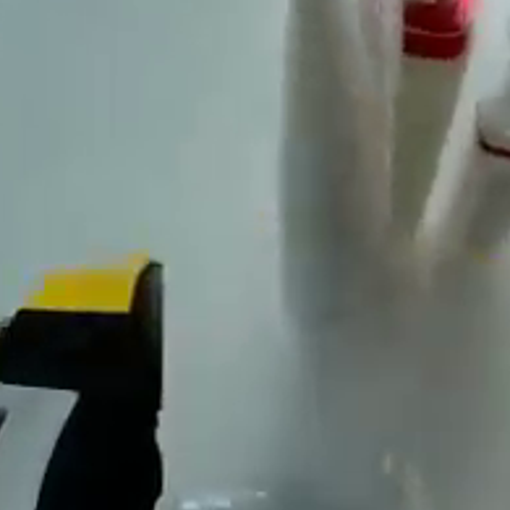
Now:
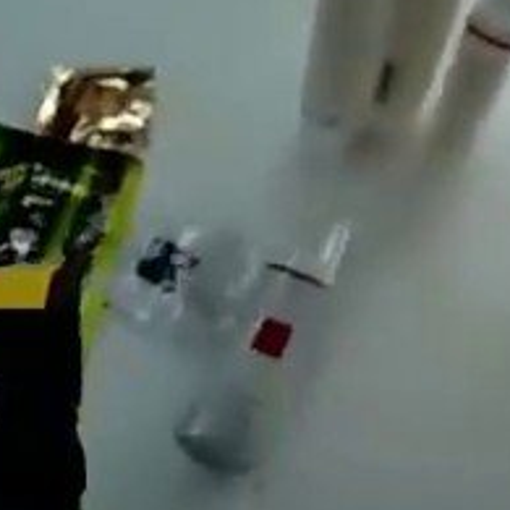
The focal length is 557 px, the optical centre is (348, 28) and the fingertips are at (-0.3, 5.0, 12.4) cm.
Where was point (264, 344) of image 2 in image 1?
out of view
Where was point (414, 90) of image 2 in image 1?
[413, 210]
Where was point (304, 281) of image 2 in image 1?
out of view
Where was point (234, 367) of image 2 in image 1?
out of view
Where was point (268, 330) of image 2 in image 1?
out of view
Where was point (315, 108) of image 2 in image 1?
[308, 310]
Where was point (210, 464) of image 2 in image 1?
out of view
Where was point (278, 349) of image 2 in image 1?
out of view
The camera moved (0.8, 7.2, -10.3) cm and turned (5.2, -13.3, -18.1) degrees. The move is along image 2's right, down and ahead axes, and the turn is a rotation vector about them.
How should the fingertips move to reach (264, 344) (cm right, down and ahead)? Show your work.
Same point in image 1: out of view, so can't triangulate
Estimated depth ~ 17.3 cm
Right of the camera ~ -3.0 cm
Down from the camera ~ 11.2 cm
Offset = (right, down, depth) - fingertips = (-3.0, 11.2, 17.3) - (-0.3, 5.0, 12.4) = (-2.7, 6.2, 4.9) cm
Between the fingers? no
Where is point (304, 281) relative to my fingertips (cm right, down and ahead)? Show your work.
Same point in image 1: out of view, so can't triangulate
Estimated depth ~ 19.8 cm
Right of the camera ~ -1.7 cm
Down from the camera ~ 9.7 cm
Offset = (right, down, depth) - fingertips = (-1.7, 9.7, 19.8) - (-0.3, 5.0, 12.4) = (-1.4, 4.7, 7.4) cm
Between the fingers? no
